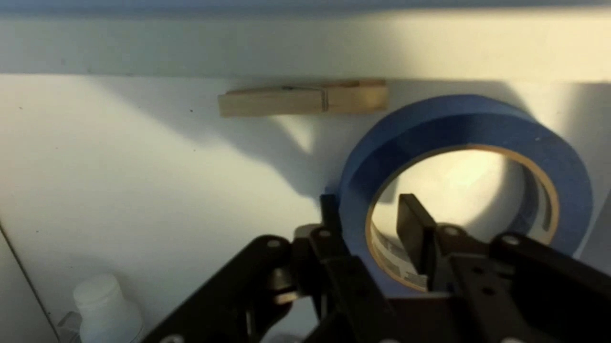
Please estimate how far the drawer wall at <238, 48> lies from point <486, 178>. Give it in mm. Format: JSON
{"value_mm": 137}
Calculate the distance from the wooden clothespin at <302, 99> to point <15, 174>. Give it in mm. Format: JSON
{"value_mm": 175}
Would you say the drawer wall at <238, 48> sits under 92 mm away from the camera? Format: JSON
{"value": true}
